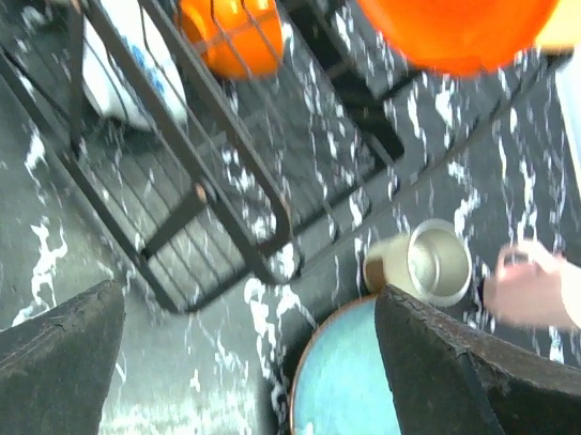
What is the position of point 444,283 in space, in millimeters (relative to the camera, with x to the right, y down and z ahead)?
(156, 68, 481)

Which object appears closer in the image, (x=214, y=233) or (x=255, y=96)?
(x=214, y=233)

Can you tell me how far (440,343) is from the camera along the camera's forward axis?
0.099 meters

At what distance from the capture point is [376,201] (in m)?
0.536

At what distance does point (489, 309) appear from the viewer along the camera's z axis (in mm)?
571

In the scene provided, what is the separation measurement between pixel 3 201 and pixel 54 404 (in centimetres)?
33.5

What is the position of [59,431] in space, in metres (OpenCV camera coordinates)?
(-0.051, 0.047, 0.095)

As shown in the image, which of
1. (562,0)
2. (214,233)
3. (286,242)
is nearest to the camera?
(286,242)

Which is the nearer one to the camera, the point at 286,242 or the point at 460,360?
the point at 460,360

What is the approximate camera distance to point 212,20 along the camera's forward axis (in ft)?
1.239

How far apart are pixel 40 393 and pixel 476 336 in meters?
0.090

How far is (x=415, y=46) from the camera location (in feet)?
0.948

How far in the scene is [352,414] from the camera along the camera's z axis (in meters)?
0.449

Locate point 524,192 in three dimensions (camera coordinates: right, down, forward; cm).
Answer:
(31.7, -3.3, 65.3)

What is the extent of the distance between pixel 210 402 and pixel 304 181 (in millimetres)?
242

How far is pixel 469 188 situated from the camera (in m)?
0.607

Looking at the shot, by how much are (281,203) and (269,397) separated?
12.27 inches

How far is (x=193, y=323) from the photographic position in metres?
0.415

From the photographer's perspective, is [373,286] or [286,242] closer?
[286,242]

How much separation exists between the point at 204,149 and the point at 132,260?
14.0cm

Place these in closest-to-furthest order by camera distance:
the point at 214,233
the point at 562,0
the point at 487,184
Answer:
the point at 562,0, the point at 214,233, the point at 487,184

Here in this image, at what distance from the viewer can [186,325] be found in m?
0.412

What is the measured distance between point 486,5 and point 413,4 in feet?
0.153
